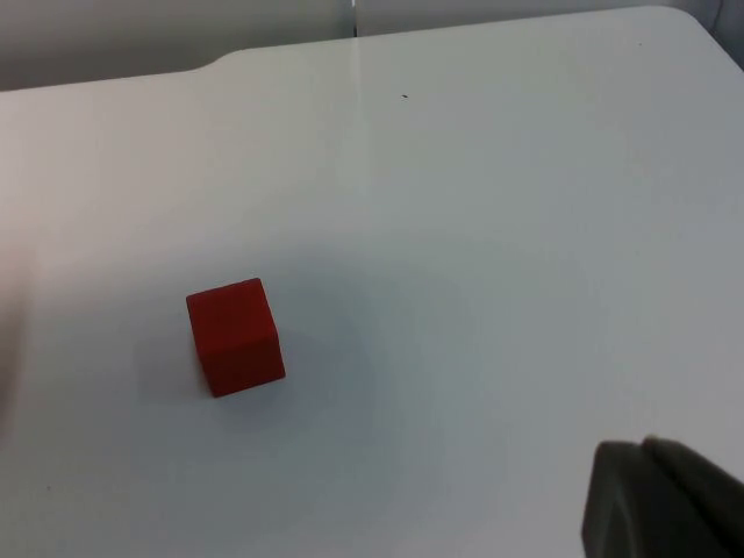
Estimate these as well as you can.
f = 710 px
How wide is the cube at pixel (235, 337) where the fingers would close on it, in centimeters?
5.0
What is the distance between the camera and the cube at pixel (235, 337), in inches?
17.0
